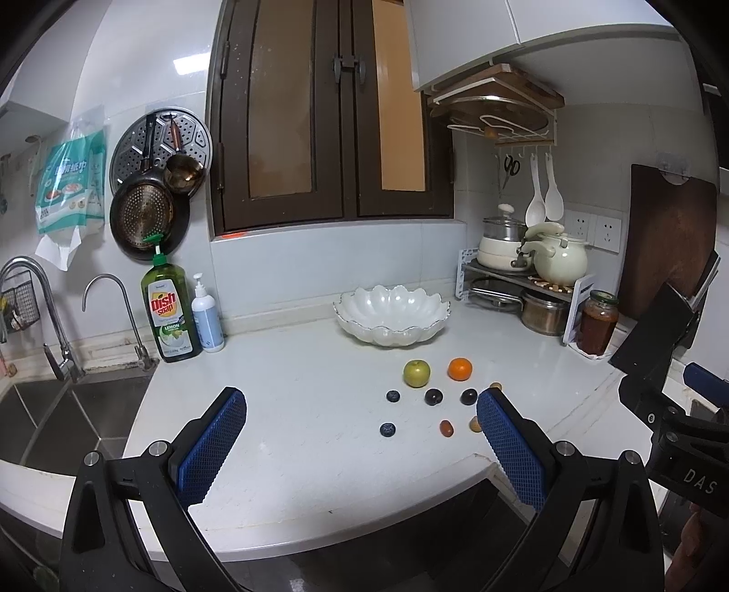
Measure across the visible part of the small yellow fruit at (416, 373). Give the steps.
Actual span ≈ 4.9 cm
Edges: (416, 359), (416, 387)
Apparent span = 387 − 359 = 28 px
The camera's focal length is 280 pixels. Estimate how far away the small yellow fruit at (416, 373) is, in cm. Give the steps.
Distance = focal length × actual span ÷ apparent span = 280 × 4.9 ÷ 28 = 49.0 cm
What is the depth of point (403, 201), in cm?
82.9
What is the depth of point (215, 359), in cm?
56.8
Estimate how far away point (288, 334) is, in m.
0.687
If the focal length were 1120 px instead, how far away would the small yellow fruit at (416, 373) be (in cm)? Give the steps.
Distance = focal length × actual span ÷ apparent span = 1120 × 4.9 ÷ 28 = 196.0 cm
